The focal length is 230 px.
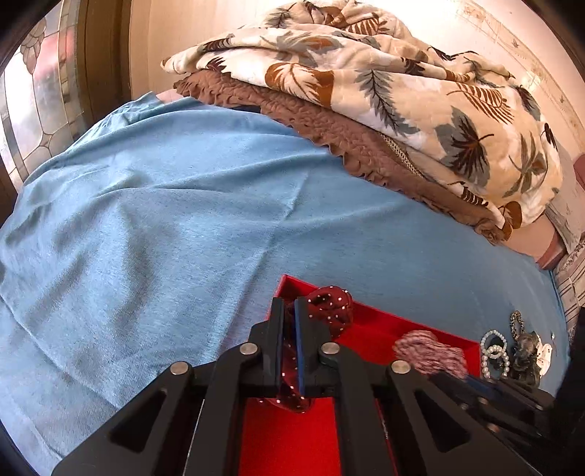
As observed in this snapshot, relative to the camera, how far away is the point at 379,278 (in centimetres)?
23.4

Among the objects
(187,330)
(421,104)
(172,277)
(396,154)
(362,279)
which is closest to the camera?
(187,330)

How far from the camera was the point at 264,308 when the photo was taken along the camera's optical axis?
187mm

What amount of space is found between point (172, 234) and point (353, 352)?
0.663ft

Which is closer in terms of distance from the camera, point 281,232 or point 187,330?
point 187,330

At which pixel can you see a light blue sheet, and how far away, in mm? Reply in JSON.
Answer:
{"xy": [176, 205], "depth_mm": 225}

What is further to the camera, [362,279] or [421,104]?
[421,104]

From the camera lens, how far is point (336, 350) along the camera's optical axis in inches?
2.97

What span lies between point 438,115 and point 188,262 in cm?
38.8

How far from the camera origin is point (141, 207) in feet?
0.680

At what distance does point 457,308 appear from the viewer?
0.758 feet

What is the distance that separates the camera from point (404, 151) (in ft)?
1.028

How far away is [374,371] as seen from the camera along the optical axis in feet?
0.223

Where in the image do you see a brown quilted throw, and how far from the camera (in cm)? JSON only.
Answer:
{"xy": [347, 136], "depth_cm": 33.4}

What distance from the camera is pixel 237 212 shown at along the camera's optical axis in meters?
0.241

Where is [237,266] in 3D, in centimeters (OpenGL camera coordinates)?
(-5.0, -1.9, -20.4)

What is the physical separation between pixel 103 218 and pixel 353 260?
0.287 meters

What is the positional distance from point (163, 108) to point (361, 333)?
47.0 cm

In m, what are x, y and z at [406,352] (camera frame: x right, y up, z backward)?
(0.084, -0.078, -0.136)
